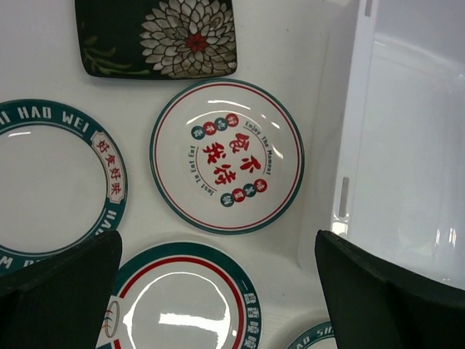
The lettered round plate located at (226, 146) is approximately 0.200 m in width.
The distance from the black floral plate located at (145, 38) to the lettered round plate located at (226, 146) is 0.170 m.
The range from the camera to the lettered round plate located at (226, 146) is 0.423 m.
